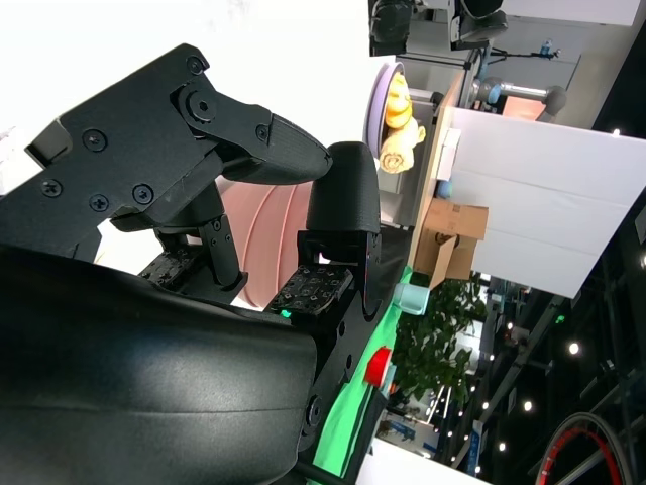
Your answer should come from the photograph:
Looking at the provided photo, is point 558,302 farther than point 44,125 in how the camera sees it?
Yes

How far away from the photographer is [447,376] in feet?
12.212

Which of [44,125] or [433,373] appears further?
[433,373]

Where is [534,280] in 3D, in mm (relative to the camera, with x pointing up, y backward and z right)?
(-163, -1833, 966)

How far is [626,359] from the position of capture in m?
3.115

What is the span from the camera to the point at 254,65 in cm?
35.3

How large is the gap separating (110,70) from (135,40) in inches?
0.99

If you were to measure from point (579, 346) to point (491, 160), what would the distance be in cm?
307.0

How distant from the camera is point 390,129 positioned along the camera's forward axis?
2.507 feet

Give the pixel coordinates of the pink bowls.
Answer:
(278, 232)

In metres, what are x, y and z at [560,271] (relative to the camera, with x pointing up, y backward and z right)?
(-0.116, -1.751, 1.041)

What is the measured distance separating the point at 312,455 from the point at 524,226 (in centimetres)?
136.5

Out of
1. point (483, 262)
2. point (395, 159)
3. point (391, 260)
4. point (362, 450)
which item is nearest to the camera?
point (395, 159)

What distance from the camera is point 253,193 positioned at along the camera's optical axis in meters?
0.354

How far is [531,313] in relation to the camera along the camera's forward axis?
4.106m

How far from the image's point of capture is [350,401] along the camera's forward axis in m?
0.907

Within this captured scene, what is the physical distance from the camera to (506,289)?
4.120m
